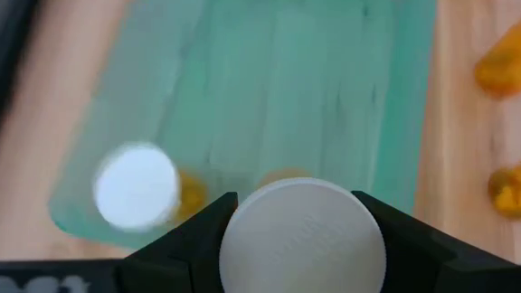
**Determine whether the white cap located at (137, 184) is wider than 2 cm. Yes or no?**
Yes.

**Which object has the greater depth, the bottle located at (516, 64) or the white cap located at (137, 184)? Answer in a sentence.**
Of the bottle located at (516, 64) and the white cap located at (137, 184), the one farther from the camera is the bottle.

